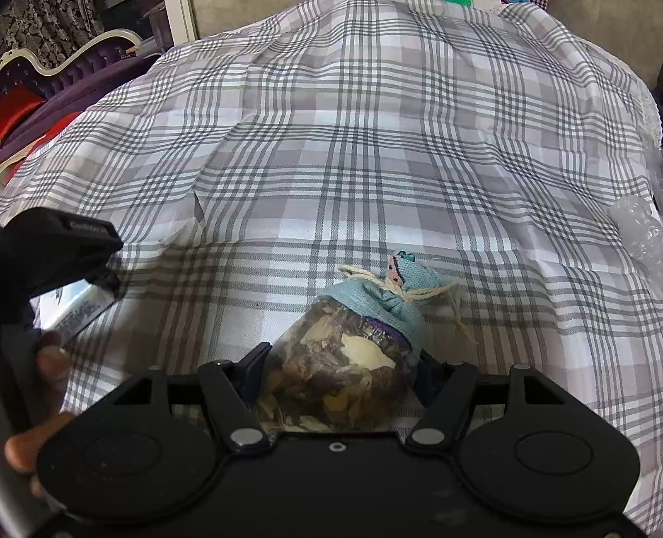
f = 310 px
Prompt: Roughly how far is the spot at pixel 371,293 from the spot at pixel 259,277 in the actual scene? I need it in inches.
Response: Approximately 3.3in.

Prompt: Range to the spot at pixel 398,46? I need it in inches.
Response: Maybe 11.3in.

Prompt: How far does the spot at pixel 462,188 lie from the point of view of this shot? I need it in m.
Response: Roughly 0.238m from the viewpoint.

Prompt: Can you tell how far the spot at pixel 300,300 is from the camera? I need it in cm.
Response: I'd say 17.4cm.

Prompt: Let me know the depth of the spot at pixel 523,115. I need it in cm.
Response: It's roughly 29.9cm from the lens.

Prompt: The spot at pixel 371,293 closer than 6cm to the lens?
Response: No.

